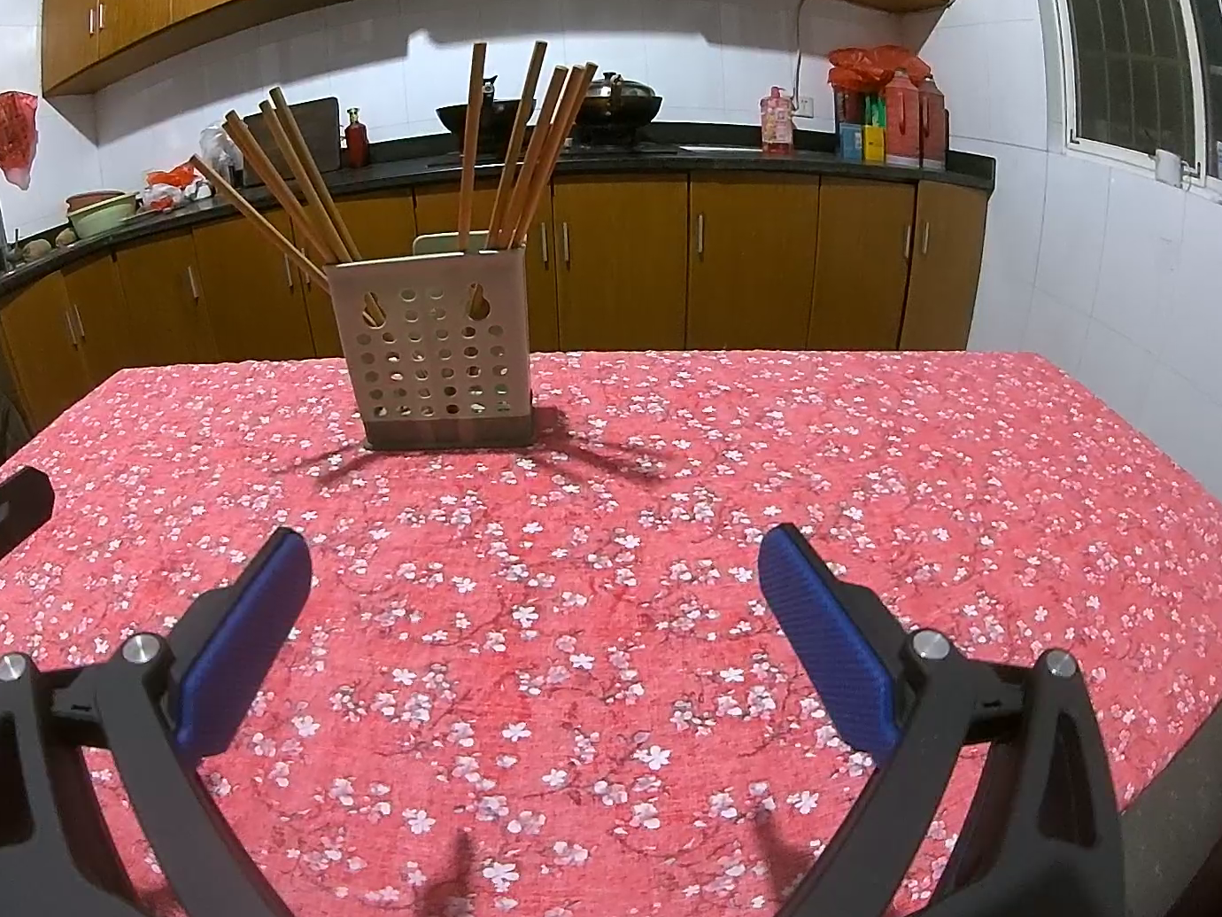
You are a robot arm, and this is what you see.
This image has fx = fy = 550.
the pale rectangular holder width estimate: 0.13 m
